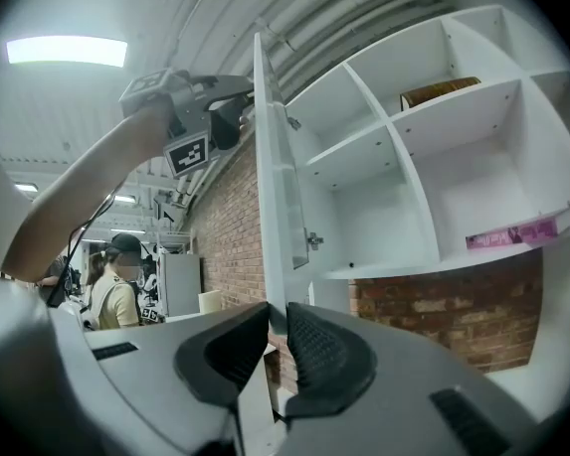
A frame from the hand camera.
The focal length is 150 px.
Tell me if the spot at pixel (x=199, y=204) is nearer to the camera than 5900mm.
Yes.
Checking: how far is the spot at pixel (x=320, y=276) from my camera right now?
403mm.
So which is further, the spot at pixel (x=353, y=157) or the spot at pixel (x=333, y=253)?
The spot at pixel (x=333, y=253).
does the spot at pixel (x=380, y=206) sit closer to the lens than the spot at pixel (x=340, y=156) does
No.
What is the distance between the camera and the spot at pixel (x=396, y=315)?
450mm.
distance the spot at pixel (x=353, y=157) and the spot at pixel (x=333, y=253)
304mm.
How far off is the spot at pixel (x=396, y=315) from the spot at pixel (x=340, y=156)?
594mm.
